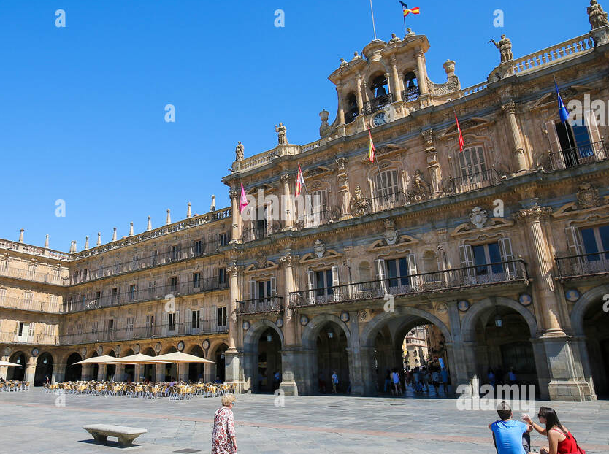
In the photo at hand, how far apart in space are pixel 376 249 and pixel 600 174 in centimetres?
1073

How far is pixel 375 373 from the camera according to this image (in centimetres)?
2507

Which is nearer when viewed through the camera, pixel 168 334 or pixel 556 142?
pixel 556 142

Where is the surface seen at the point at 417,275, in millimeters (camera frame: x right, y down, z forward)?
(5800, 2545, 23388)

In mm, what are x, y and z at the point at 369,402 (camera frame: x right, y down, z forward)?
(2924, 7954, 20063)

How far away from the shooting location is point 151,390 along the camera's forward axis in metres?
26.6

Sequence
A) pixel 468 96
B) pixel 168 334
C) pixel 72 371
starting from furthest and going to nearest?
pixel 72 371 > pixel 168 334 > pixel 468 96

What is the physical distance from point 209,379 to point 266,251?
10.6m

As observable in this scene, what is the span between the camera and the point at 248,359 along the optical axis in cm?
2823

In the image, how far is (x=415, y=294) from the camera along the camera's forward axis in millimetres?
22715

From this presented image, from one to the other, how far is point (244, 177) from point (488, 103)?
15.9 metres

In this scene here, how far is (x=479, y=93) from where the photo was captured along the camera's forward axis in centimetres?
2396

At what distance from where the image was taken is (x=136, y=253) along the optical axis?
132 feet

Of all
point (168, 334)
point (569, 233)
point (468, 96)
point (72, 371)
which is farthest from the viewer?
point (72, 371)

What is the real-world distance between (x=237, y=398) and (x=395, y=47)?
76.0 ft

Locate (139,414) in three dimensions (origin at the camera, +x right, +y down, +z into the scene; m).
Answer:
(-5.99, 6.84, 15.65)

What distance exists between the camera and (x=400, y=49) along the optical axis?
28.4 m

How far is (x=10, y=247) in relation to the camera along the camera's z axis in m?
41.9

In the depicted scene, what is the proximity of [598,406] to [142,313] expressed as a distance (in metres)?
32.4

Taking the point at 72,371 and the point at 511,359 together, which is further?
the point at 72,371

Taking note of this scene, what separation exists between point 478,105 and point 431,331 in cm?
3924

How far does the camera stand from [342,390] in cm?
2768

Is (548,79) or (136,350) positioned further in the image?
(136,350)
